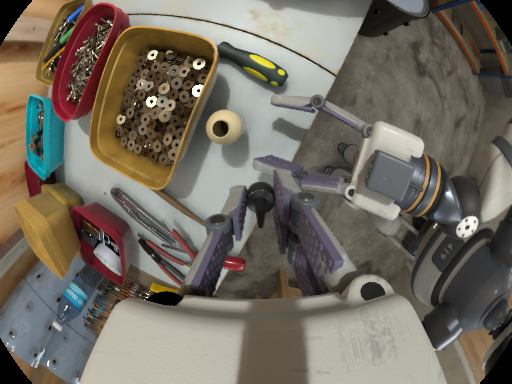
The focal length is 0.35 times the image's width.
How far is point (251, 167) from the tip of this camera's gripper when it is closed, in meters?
0.15

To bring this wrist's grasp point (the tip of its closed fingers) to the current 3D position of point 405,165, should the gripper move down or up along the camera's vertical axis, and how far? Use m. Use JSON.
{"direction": "up", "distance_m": 0.030}

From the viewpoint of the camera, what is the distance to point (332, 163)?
103.3 cm

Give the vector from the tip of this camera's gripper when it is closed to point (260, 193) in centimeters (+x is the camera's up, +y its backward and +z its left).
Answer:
(0.9, -0.2, 0.0)

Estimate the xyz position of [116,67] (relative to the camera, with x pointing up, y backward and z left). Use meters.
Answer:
(0.177, -0.152, 0.199)

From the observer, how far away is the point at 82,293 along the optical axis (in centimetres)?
30.0

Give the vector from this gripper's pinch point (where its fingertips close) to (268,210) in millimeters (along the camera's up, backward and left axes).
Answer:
(-5, -9, -7)

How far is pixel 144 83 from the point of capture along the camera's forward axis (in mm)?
192

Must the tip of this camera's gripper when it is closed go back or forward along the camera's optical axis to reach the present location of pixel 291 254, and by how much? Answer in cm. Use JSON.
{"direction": "back", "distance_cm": 3.0}

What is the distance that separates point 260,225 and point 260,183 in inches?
1.65

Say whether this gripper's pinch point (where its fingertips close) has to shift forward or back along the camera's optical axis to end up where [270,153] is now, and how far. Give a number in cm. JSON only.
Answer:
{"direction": "forward", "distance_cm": 13.2}

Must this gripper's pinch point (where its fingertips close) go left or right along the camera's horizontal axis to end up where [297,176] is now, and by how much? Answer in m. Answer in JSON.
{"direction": "right", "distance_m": 0.040}

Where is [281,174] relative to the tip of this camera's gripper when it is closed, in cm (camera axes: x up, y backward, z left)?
(2.2, 0.8, -1.4)

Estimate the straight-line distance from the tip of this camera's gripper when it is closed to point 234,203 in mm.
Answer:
24

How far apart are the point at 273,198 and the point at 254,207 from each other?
0.053 feet

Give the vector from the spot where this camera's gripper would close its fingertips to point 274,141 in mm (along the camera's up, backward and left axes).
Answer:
(85, -124, -24)

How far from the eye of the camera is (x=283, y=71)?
0.19 meters

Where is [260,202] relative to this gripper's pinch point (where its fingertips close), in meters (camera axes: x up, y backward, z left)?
(0.002, 0.003, 0.000)

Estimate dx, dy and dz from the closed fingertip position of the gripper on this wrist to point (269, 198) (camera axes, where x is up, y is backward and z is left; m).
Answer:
(0.005, -0.003, -0.007)

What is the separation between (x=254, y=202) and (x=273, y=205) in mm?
16
